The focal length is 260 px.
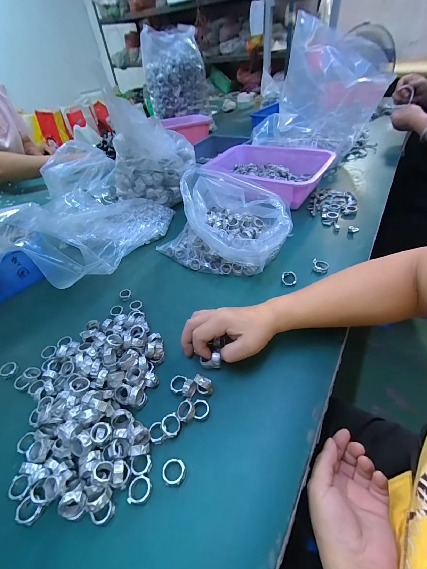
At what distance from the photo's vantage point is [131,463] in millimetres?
270

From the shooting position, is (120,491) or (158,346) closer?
(120,491)

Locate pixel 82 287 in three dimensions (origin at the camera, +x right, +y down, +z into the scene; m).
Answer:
(-0.242, 0.005, 0.474)

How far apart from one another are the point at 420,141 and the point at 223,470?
3.147ft

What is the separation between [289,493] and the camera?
0.811ft

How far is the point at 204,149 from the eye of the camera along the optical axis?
0.852 meters

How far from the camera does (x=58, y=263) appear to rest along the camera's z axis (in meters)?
0.485

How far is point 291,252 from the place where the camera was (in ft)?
1.689

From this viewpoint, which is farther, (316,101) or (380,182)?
(316,101)

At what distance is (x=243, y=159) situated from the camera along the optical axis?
2.434 ft

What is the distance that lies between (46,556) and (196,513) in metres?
0.137

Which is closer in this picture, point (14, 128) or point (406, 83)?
point (406, 83)

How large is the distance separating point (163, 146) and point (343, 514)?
2.176 feet

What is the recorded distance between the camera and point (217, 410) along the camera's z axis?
0.306m

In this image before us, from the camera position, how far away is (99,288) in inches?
18.60

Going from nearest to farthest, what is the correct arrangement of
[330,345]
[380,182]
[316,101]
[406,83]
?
[330,345] → [380,182] → [406,83] → [316,101]

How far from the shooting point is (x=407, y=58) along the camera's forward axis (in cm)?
141.7

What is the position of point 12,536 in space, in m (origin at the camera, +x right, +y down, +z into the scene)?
(-0.191, 0.240, 0.244)

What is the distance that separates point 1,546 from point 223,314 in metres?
0.309

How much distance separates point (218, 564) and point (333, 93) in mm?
1130

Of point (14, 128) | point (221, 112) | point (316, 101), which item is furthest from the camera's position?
point (221, 112)

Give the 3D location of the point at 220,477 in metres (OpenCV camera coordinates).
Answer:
(0.007, 0.195, 0.260)

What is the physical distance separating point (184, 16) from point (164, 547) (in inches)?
112.30
